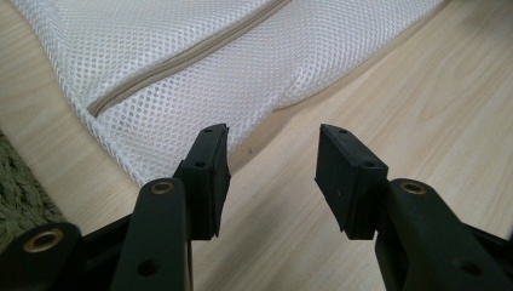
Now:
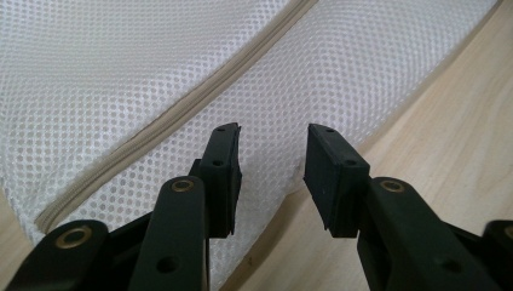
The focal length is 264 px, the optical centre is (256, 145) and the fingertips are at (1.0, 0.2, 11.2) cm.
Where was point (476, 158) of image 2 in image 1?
[421, 98]
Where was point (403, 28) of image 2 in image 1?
[376, 4]
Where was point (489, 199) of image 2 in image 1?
[428, 124]
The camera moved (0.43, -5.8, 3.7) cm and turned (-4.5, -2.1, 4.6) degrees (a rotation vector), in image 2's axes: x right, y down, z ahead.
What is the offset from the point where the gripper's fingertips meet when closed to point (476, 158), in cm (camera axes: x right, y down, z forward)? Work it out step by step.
Same point in image 1: (421, 98)
Lens distortion: small
With the camera's turn undone = (421, 98) rotated by (4.5, 2.1, -4.6) degrees = (433, 61)
Shift in y = 61 - 158 = -97 px
Pixels from centre = 61 - 145 = -84 px
Depth = (focal length · move down - pixels from centre · move ahead) / shift = (264 · (-5.8) - (-84) · 3.7) / (-97) = (-1531.2 - (-310.8)) / (-97) = -1220.4 / (-97) = 12.6 cm
Right of the camera = (x - centre x) · depth / focal length = (476 - 256) · 12.6 / 264 = 10.5 cm
Down from the camera = (y - centre y) · depth / focal length = (158 - 145) · 12.6 / 264 = 0.6 cm
Offset = (right, down, depth) - fingertips = (10.5, 0.6, 12.6) - (1.0, 0.2, 11.2) = (9.5, 0.4, 1.4) cm
Is that point where the fingertips would close? no
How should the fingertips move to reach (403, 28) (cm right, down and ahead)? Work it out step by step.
Same point in image 1: (376, 4)
Lens distortion: small
With the camera's turn undone = (376, 4) rotated by (4.5, 2.1, -4.6) degrees = (381, -37)
Shift in y = -37 - 28 = -65 px
Pixels from centre = -37 - 145 = -182 px
Depth = (focal length · move down - pixels from centre · move ahead) / shift = (264 · (-5.8) - (-182) · 3.7) / (-65) = (-1531.2 - (-673.4)) / (-65) = -857.8 / (-65) = 13.2 cm
Right of the camera = (x - centre x) · depth / focal length = (403 - 256) · 13.2 / 264 = 7.3 cm
Down from the camera = (y - centre y) · depth / focal length = (28 - 145) · 13.2 / 264 = -5.8 cm
Offset = (right, down, depth) - fingertips = (7.3, -5.8, 13.2) - (1.0, 0.2, 11.2) = (6.3, -6.0, 2.0) cm
Is that point where the fingertips would close? no
